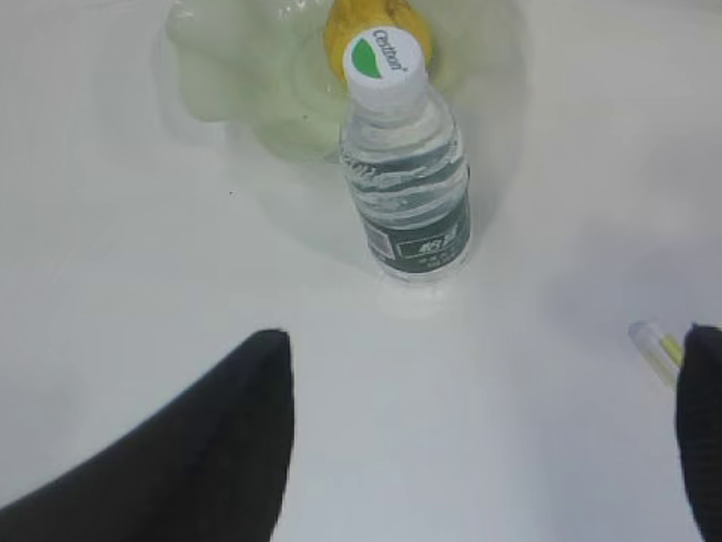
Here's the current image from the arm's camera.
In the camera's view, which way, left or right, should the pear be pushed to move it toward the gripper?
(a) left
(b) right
(b)
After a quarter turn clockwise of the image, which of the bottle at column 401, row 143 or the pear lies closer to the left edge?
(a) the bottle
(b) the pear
(a)
